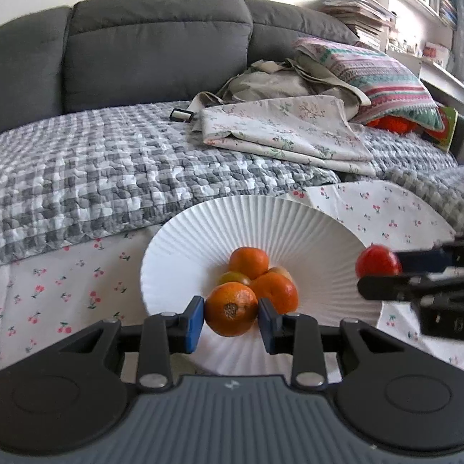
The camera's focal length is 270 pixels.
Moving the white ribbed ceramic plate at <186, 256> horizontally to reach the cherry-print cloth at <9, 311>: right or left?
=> left
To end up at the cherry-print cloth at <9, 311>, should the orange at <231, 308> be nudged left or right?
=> left
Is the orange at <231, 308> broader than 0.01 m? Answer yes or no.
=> yes
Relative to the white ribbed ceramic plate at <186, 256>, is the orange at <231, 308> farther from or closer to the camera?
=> closer
